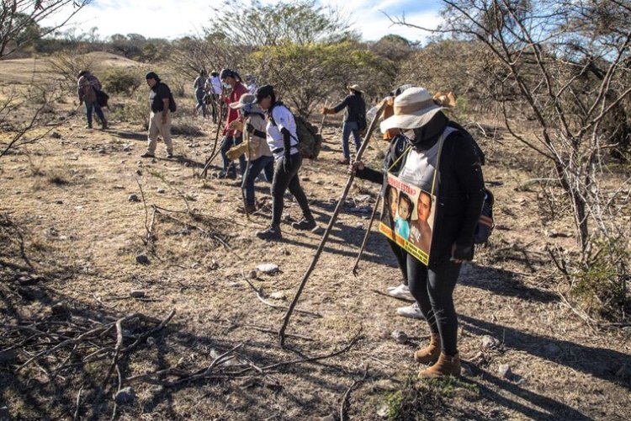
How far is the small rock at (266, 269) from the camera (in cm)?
445.7
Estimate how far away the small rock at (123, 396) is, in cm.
271.5
